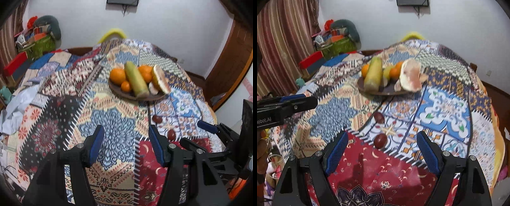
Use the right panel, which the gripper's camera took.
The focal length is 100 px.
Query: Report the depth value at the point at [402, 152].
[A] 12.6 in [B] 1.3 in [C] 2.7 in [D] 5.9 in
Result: [D]
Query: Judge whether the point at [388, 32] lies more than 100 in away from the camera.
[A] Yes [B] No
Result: [B]
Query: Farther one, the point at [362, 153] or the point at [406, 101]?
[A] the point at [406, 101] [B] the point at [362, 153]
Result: [A]
